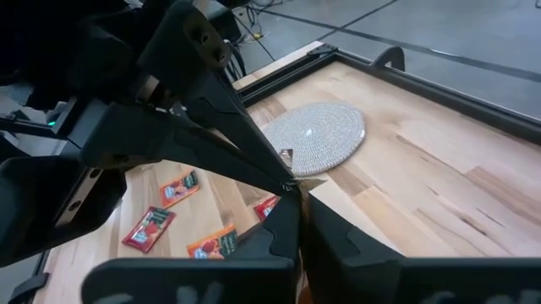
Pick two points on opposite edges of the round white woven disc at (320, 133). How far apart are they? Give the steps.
Real size: about 13.5 cm
Opposite edges: (292, 148), (360, 114)
Apparent size = sqrt((360 - 292)^2 + (148 - 114)^2) = 76 px
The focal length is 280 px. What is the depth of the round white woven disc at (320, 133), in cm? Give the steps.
Depth = focal length * real size / apparent size = 280 * 13.5 / 76 = 49.7 cm
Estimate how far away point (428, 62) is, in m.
2.135
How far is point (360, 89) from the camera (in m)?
0.561
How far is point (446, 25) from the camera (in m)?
2.433
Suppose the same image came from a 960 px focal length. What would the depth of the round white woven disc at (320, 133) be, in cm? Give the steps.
Depth = focal length * real size / apparent size = 960 * 13.5 / 76 = 170.5 cm
